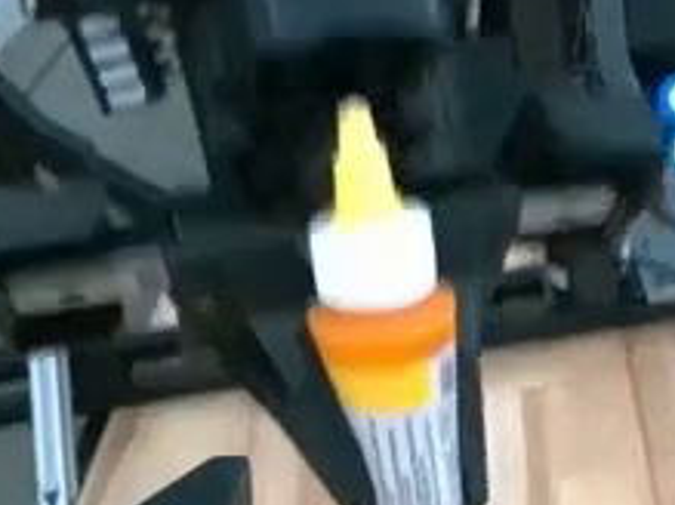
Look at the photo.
**Question:** Can you see whether pixel (414, 143) or pixel (109, 41) is farther from the camera?
**Answer:** Pixel (109, 41).

**Question:** Distance from pixel (1, 84) to pixel (368, 315)? Use centimeters. Round it. Don't use digits.
**Answer:** Forty-nine centimetres.

**Question:** Distance from camera: which is greater, pixel (1, 84) or pixel (291, 189)?
**Answer:** Pixel (1, 84).

**Question:** Depth order question: does pixel (368, 315) come after pixel (124, 346) going away from the camera? Reply YES or NO.
**Answer:** NO.

**Question:** In this picture, how far from the camera is pixel (29, 260)? Use centimeters. Round it. Don't use digits.
**Answer:** Twenty-four centimetres.

**Question:** Any idea how far pixel (124, 346) is from pixel (291, 189)? Use centimeters. Round it. Don't use digits.
**Answer:** Fifty-four centimetres.

